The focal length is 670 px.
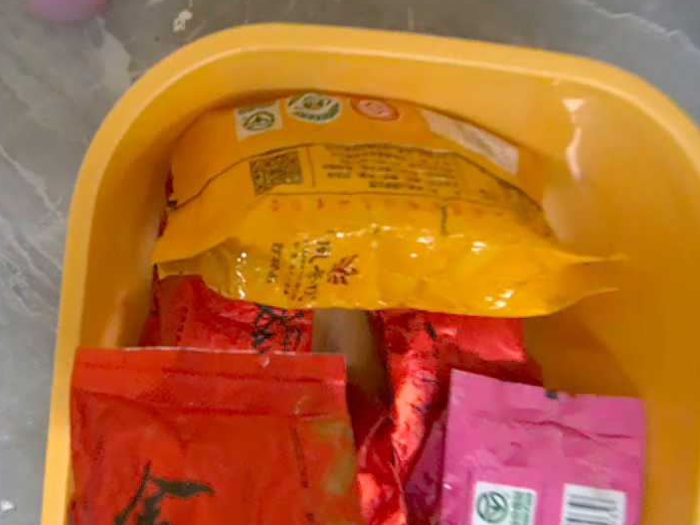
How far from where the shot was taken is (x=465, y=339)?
20.4 cm

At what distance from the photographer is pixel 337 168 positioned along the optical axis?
167 millimetres

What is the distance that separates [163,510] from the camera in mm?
88

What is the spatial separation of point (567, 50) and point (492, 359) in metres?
0.107

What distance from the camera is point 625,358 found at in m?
0.214

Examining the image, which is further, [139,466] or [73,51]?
[73,51]

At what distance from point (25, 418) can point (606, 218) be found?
19.1 cm

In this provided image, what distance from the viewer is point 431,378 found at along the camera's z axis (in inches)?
7.94

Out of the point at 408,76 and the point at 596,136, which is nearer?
the point at 408,76

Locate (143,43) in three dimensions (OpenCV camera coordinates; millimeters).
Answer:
(-70, -69, 217)

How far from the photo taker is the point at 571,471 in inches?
7.70

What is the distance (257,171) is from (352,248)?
0.097 ft

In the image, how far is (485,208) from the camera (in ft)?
0.573

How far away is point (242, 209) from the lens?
16.3 cm

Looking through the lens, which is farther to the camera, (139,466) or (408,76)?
(408,76)

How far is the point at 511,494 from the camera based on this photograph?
19.0cm

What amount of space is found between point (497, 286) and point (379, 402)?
54 millimetres

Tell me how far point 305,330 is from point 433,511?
5.8 cm

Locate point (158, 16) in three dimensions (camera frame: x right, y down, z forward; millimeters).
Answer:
(-65, -77, 218)

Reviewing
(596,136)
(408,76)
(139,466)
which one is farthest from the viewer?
(596,136)

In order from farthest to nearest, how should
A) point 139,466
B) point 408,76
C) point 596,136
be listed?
point 596,136 → point 408,76 → point 139,466

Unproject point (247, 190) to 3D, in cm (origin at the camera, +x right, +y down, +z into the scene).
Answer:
(-2.6, -1.7, 16.5)
